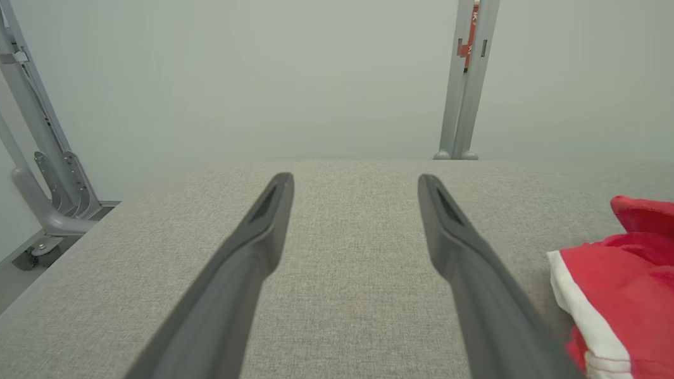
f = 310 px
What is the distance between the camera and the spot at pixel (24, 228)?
75.4 cm
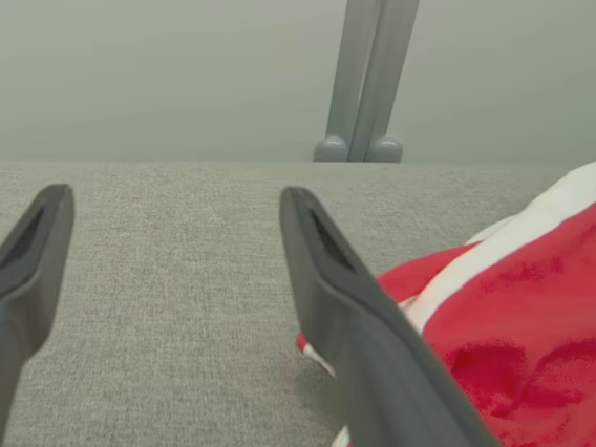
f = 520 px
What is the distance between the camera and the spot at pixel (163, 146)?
63.0 cm
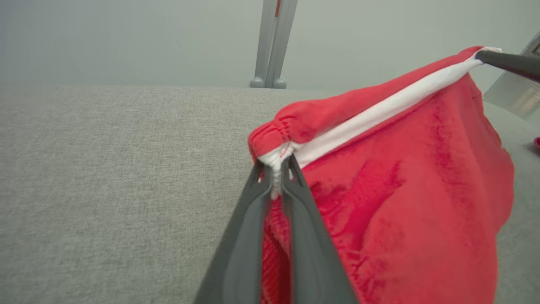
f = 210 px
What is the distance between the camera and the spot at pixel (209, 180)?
14.9 cm
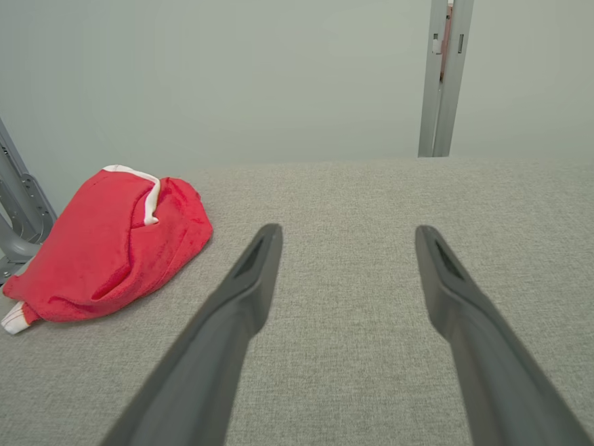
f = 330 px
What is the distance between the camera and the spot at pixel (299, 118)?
74.2 cm
